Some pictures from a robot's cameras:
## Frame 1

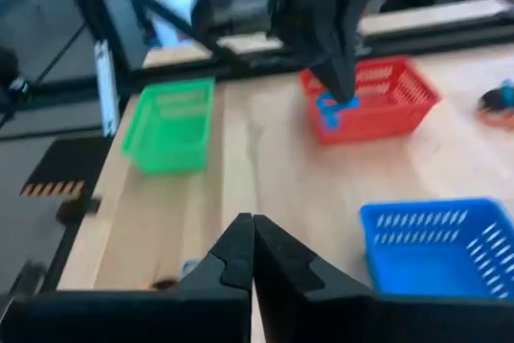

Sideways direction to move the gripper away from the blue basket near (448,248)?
Left.
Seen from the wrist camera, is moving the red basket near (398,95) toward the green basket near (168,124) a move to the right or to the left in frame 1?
Left.
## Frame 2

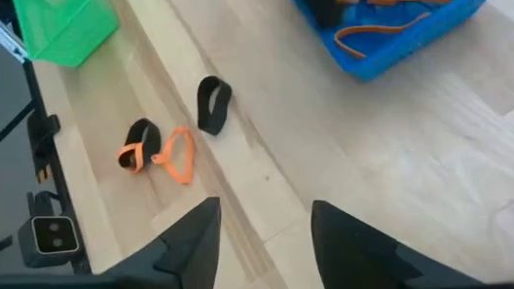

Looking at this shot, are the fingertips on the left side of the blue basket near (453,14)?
Yes.
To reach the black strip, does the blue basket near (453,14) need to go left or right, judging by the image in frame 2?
Left.
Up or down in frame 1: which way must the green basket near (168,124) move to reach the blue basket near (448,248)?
Down.
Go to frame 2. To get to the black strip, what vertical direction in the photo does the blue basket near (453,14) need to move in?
Down.
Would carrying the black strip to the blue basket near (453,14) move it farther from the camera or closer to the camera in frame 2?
Closer.
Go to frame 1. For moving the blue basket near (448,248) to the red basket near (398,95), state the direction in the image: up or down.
Up.
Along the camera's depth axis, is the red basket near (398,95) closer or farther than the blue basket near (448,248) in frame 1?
Farther.
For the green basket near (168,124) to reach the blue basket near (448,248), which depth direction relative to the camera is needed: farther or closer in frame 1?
Closer.
